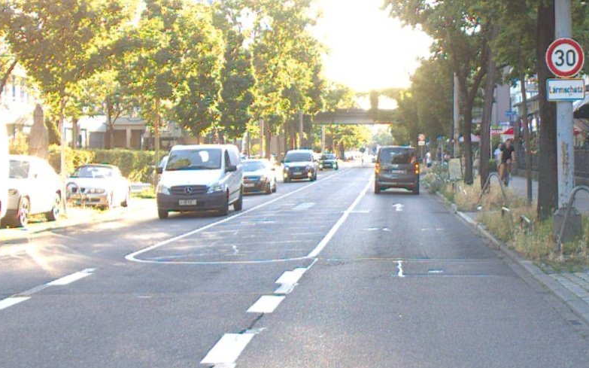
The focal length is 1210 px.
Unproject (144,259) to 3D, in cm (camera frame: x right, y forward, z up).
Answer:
(-223, 1854, -107)

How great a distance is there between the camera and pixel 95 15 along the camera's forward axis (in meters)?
33.2

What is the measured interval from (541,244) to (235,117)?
5335 centimetres

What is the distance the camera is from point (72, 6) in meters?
32.9

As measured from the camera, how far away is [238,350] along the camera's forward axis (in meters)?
9.63

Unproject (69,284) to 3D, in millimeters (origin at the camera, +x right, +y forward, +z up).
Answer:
(-2714, 15096, -1161)

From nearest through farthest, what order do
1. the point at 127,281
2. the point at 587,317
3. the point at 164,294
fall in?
the point at 587,317 < the point at 164,294 < the point at 127,281

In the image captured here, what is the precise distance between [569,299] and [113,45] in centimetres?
2372

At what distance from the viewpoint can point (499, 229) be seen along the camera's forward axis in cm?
2252

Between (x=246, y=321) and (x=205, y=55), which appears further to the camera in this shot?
(x=205, y=55)

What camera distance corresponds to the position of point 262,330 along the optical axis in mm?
10634

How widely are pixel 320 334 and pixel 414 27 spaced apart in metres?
38.4

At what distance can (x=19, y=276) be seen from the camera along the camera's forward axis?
53.4ft

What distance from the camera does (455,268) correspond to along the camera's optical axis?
16175mm

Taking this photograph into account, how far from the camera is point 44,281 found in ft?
51.4

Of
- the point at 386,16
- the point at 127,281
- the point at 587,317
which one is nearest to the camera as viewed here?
the point at 587,317

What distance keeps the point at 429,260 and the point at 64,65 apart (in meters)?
19.1

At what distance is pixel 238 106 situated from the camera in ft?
231

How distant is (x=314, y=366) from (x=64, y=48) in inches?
1038

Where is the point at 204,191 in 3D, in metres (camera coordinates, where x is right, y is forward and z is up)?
(-2.43, 33.30, -0.20)

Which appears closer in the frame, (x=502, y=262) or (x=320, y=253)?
(x=502, y=262)

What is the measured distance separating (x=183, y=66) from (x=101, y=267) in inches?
1292
